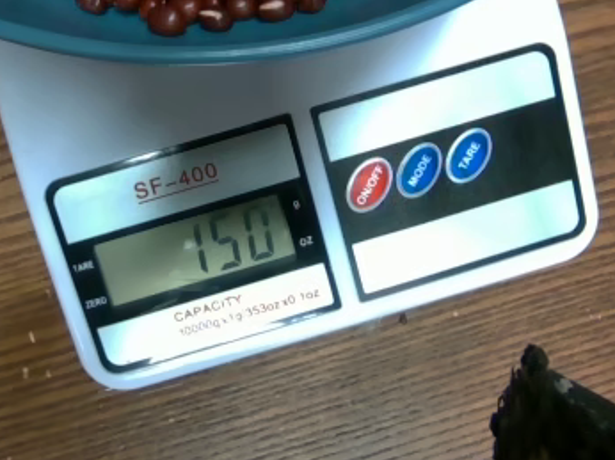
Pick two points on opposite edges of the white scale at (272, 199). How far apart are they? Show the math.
True size ≈ 15.1 cm
Edges: (32, 217), (576, 101)
Size in the image = √((576 − 32)² + (217 − 101)²) = 556 px
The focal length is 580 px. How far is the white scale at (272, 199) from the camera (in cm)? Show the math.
Distance = focal length × true size ÷ size in the image = 580 × 15.1 ÷ 556 = 15.8 cm
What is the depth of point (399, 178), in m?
0.159
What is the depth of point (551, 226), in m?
0.163
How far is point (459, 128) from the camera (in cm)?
15.8
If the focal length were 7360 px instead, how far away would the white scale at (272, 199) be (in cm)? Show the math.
Distance = focal length × true size ÷ size in the image = 7360 × 15.1 ÷ 556 = 199.9 cm
